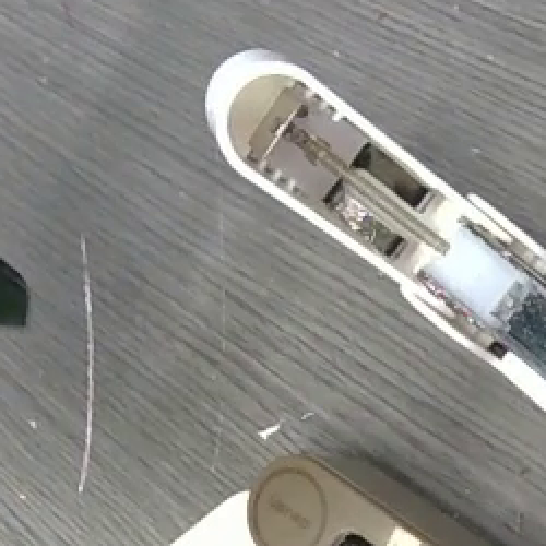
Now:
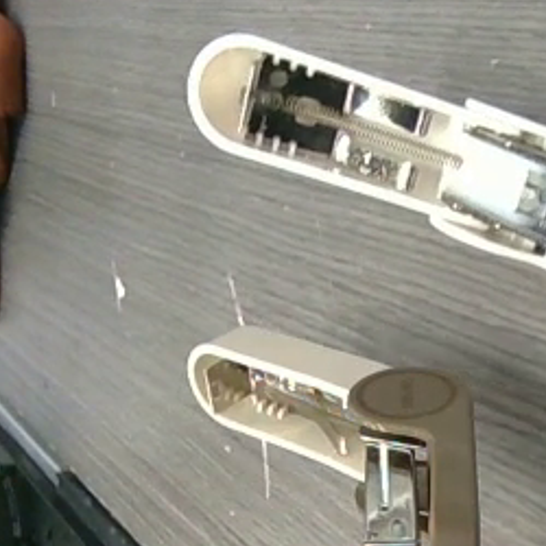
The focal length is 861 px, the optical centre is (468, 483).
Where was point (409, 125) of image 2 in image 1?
[410, 198]
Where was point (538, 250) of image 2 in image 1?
[495, 349]
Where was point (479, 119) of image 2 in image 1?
[479, 216]
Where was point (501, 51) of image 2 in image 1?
[485, 144]
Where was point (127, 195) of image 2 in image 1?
out of view
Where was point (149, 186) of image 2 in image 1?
out of view
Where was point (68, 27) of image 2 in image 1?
out of view
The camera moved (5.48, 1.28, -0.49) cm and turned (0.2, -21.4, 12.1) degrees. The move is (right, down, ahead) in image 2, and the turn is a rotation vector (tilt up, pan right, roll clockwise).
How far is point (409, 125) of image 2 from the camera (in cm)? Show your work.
In image 1: (410, 198)
Lens distortion: small
Without the rotation = (410, 198) rotated by (-0.2, 21.4, -12.1) degrees = (675, 176)
Parallax in x = 675 - 409 = 266 px
Pixels from centre = 675 - 468 = 207 px
Depth = (focal length * move right - pixels from centre * move ahead) / parallax = (861 * 5.48 - 207 * (-0.49)) / 266 = (4718.28 - (-101.43)) / 266 = 4819.71 / 266 = 18.1 cm
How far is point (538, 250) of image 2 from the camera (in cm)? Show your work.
In image 1: (495, 349)
Lens distortion: small
Without the rotation = (495, 349) rotated by (-0.2, 21.4, -12.1) degrees = (802, 303)
Parallax in x = 802 - 538 = 264 px
Pixels from centre = 802 - 468 = 334 px
Depth = (focal length * move right - pixels from centre * move ahead) / parallax = (861 * 5.48 - 334 * (-0.49)) / 264 = (4718.28 - (-163.66)) / 264 = 4881.94 / 264 = 18.5 cm
